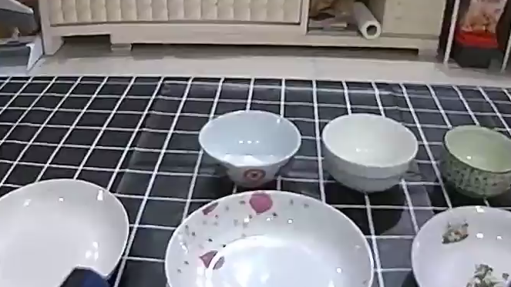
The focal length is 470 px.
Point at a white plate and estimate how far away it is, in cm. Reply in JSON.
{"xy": [269, 268], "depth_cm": 43.9}
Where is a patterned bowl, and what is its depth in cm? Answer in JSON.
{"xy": [496, 158], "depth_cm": 58.0}
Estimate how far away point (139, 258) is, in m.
0.437
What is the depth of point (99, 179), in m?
0.532
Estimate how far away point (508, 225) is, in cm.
47.5
